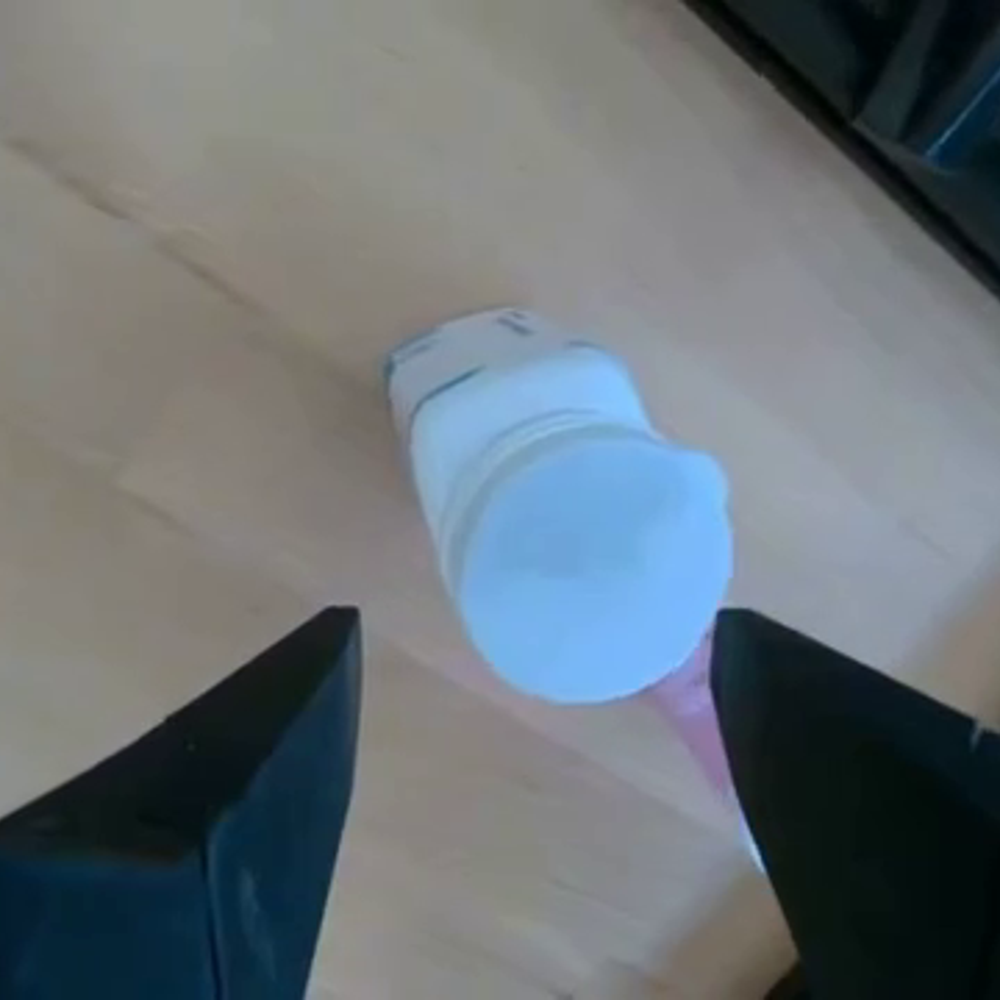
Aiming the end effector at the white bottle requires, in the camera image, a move up.
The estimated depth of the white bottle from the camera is 0.12 m.
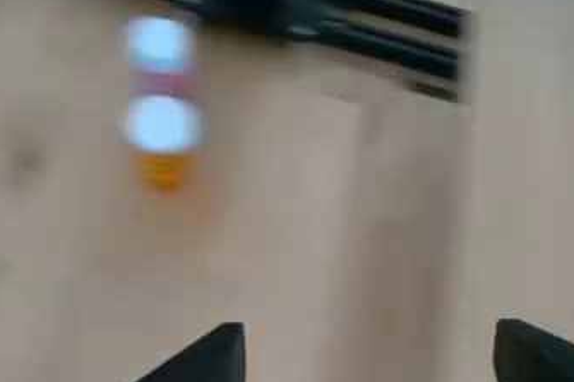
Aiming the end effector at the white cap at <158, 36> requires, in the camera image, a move up.
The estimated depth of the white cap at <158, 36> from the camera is 0.40 m.
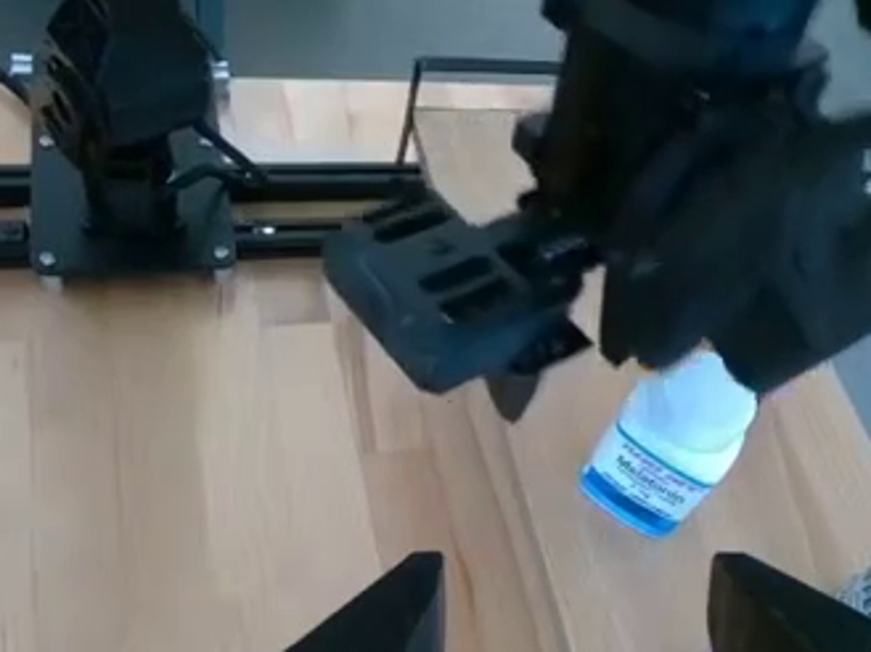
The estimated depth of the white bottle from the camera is 0.34 m.
